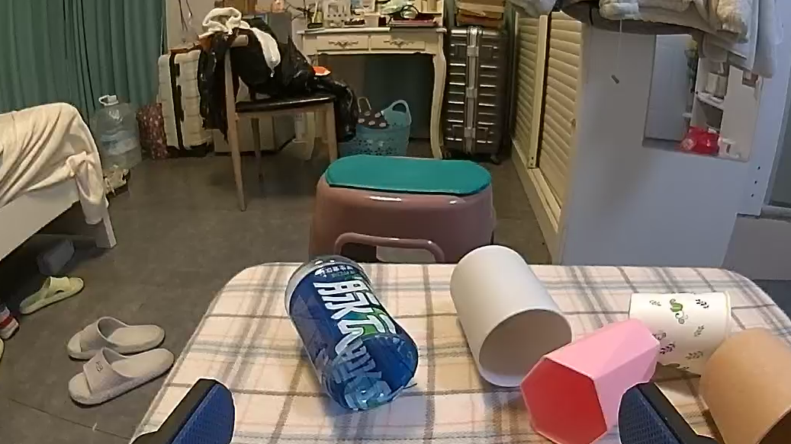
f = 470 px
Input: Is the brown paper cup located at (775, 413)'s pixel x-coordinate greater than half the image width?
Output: Yes
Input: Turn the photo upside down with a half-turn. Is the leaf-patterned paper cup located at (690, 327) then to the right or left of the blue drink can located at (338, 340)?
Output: Left
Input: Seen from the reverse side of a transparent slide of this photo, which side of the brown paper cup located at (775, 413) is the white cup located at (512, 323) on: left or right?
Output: Right
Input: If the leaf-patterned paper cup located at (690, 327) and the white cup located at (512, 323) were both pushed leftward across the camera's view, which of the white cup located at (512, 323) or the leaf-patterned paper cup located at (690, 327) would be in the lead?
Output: The white cup
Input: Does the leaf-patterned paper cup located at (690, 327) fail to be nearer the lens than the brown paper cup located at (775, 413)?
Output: Yes
